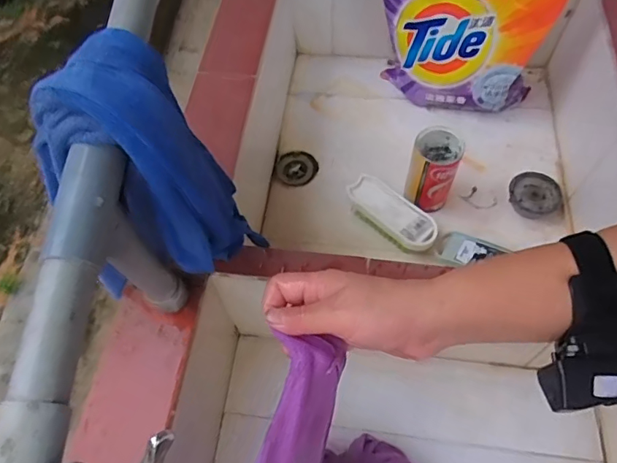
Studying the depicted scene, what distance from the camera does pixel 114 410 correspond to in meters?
0.449

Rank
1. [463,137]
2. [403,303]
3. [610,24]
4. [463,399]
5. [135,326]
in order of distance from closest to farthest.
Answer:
[403,303] < [135,326] < [463,399] < [610,24] < [463,137]

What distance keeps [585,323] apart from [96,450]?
1.284 ft

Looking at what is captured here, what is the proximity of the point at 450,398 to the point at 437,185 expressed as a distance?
278mm

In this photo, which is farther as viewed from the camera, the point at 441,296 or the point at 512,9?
the point at 512,9

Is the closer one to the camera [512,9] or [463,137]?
[512,9]

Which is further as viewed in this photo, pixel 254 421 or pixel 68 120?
pixel 254 421

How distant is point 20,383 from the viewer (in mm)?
269

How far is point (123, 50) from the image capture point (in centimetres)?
35.3

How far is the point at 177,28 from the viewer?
1.958 metres

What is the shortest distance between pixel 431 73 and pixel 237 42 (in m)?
0.312

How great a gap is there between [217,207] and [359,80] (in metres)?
0.588

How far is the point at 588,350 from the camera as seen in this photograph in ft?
1.040

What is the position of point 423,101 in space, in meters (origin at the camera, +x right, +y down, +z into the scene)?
(0.193, -0.217, 0.836)

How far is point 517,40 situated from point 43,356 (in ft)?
2.380

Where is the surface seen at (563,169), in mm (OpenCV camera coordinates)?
(390, -96, 766)

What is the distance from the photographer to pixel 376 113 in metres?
0.846

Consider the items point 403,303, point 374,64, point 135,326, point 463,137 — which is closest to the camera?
point 403,303

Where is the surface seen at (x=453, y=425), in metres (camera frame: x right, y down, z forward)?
(0.173, 0.232, 0.599)

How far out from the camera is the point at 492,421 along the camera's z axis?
23.58 inches

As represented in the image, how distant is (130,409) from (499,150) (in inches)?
25.67

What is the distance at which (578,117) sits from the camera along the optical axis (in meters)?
0.734

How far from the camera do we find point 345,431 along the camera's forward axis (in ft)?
1.959
